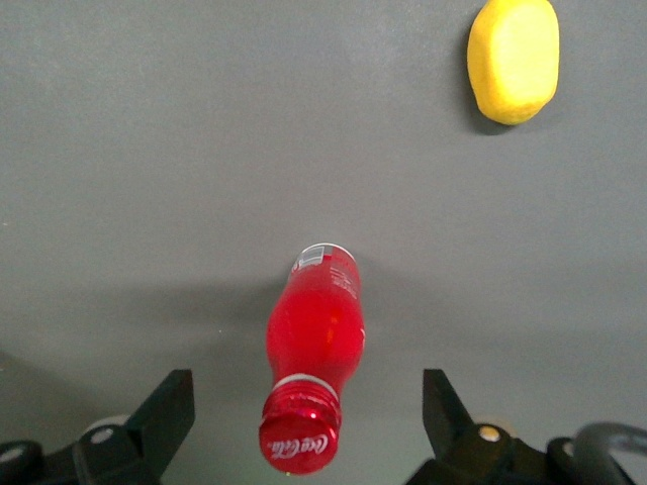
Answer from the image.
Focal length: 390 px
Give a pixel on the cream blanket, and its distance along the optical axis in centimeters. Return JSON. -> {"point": null, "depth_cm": null}
distance camera the small red-capped coke bottle
I need it in centimeters. Return JSON. -> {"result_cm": 15.6}
Under 30 cm from the camera, the surface at <501, 77>? Return JSON. -> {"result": true}
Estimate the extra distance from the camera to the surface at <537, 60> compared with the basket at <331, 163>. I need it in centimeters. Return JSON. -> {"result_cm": null}
Depth to the surface at <293, 471>, please. I need it in centimeters. Return JSON. -> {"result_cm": 12.1}
